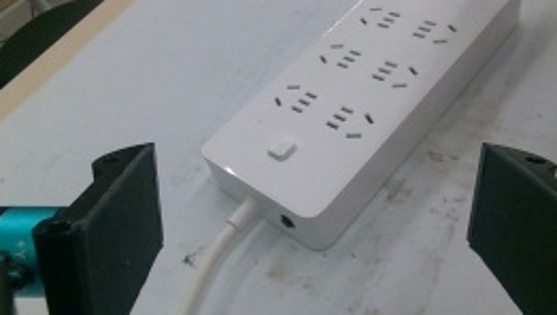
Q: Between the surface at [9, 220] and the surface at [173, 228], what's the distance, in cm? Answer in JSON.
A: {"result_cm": 18.6}
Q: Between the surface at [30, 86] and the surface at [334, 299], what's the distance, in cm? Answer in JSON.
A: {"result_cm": 35.8}
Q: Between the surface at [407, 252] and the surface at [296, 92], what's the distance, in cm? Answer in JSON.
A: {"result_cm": 11.1}
